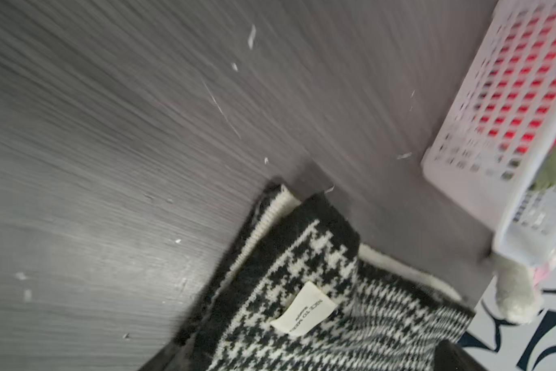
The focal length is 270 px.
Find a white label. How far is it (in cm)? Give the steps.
Position in the image: (311, 308)
Opposite edges: (287, 333), (322, 292)
Span in pixels = √((322 - 287)² + (333 - 292)²) = 54 px
Real span ≈ 4.6 cm
Depth = focal length × real span / span in pixels = 270 × 4.6 / 54 = 23.0 cm
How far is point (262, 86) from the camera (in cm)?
16.2
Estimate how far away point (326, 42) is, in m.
0.176
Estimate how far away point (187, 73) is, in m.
0.136
